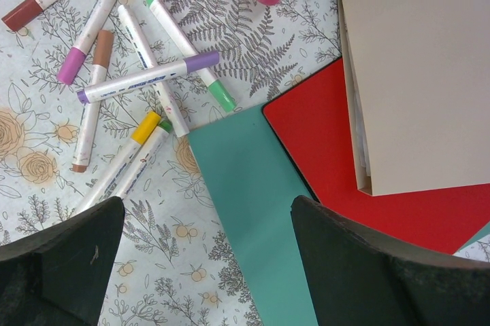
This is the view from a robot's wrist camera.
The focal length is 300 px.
Operator: Robot self-check: advance 5 inches in gripper direction; still short of the red folder @ 433,219? Answer yes or no.
Robot: No
Operator: Forward distance along the gripper's axis, fingertips to the teal folder @ 253,180, in inches?
Robot: 3.6 inches
Operator: I need to center on the teal folder @ 253,180. Shift left or right?
Robot: Right
Operator: How far left or right of the fingertips is the red folder @ 433,219, in inches?
Robot: 9.2 inches to the right
